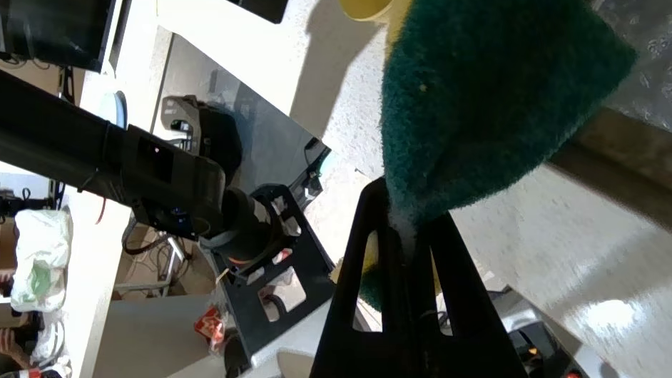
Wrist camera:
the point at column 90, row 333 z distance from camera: 136 cm
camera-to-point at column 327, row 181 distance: 190 cm
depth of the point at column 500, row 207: 39 cm
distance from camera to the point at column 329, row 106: 60 cm
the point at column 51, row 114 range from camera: 43 cm
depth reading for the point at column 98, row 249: 136 cm
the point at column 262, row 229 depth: 61 cm
